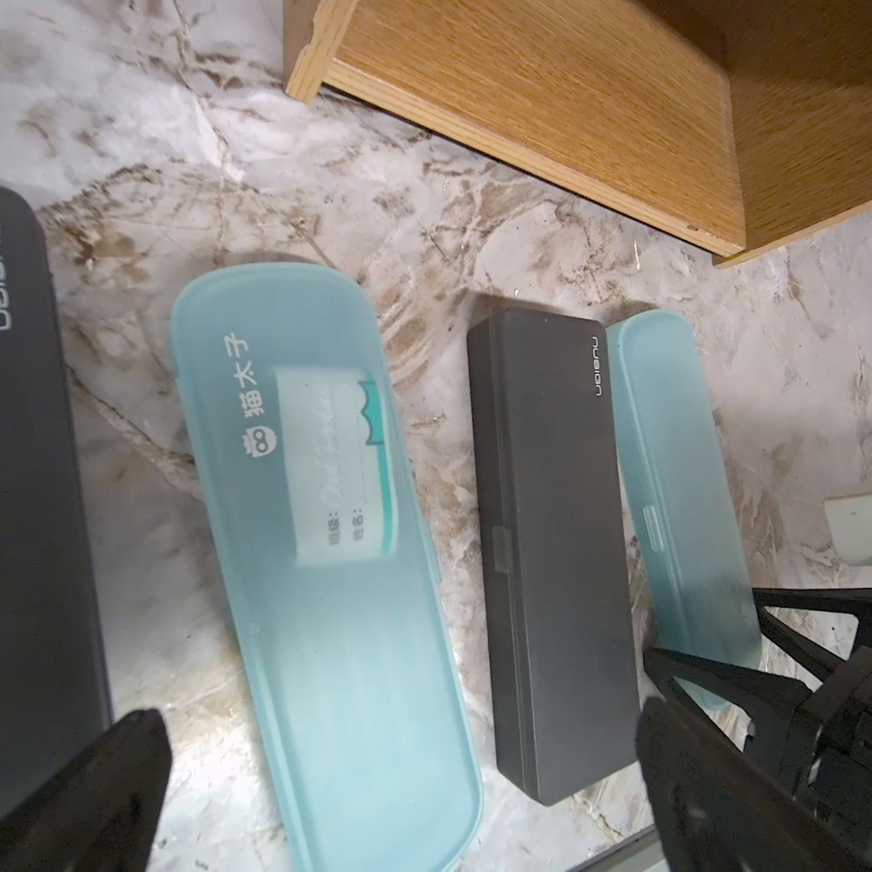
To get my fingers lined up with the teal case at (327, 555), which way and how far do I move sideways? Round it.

Left 3 centimeters.

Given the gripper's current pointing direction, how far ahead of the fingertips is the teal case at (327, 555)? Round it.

7 centimeters.

